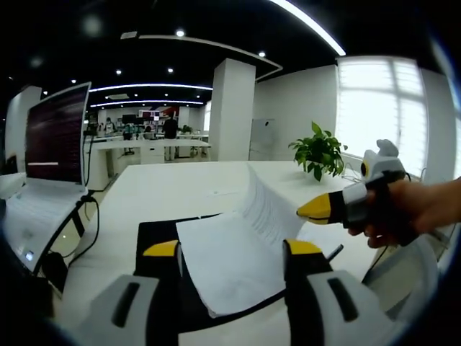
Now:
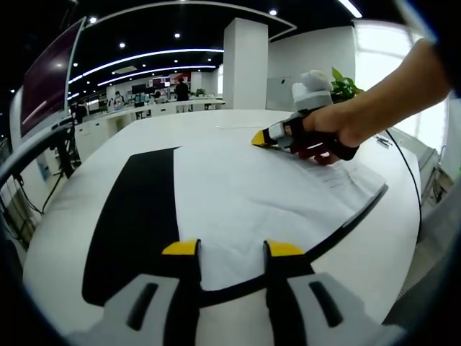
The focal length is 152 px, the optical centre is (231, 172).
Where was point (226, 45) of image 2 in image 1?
[215, 84]
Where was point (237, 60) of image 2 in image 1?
[224, 101]
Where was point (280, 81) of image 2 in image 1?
[264, 123]
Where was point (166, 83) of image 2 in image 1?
[155, 118]
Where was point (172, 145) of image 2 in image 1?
[174, 216]
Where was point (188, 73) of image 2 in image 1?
[176, 107]
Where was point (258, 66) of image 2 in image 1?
[244, 109]
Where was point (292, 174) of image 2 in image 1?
[262, 250]
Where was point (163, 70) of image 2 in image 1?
[153, 101]
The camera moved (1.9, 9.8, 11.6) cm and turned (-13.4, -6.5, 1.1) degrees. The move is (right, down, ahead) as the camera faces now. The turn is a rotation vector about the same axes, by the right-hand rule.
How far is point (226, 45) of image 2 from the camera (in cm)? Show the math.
Match in image 1: (215, 84)
Lens distortion: too large to triangulate
Depth ~ 234.5 cm
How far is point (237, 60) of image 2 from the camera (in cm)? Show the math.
Match in image 1: (224, 101)
Lens distortion: too large to triangulate
Depth ~ 223.7 cm
